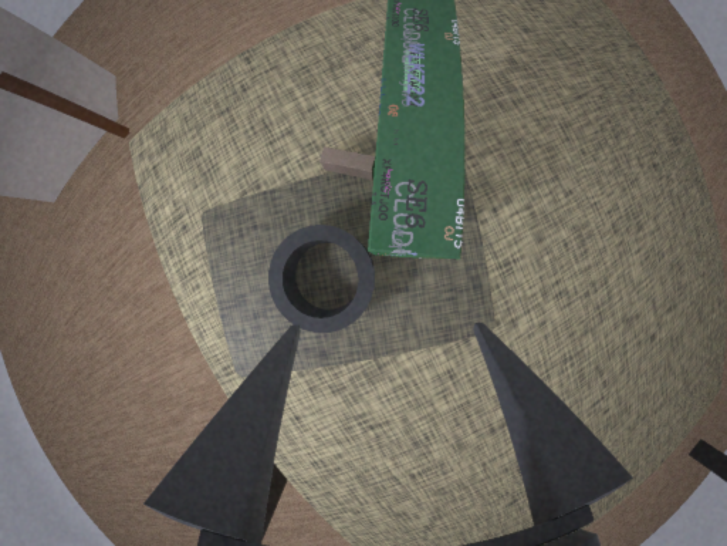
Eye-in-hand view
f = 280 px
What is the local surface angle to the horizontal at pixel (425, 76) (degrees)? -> 0
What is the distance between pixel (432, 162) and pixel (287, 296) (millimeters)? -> 219
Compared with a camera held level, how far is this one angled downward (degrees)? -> 86
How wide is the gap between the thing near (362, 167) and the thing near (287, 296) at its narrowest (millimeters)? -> 65
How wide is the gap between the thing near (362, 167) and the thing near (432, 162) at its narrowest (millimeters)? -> 7
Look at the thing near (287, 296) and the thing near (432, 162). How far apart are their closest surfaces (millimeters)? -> 5
